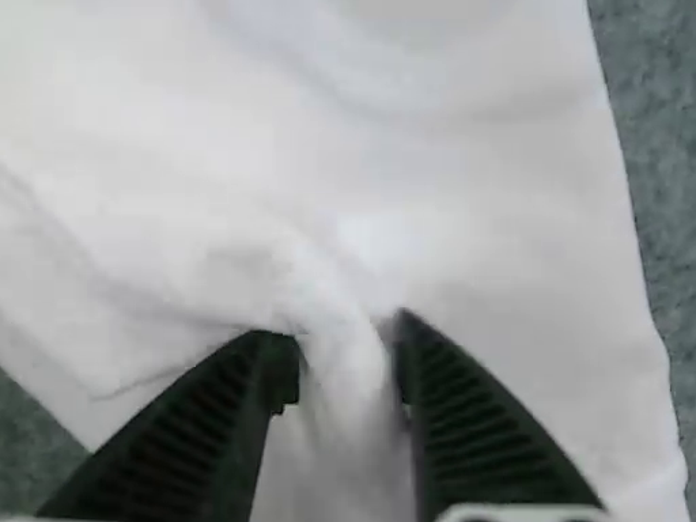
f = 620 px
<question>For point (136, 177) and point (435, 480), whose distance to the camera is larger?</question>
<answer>Point (136, 177)</answer>
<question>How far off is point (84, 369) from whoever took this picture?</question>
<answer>12.0 centimetres</answer>
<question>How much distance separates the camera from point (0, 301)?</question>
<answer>11.2 centimetres</answer>
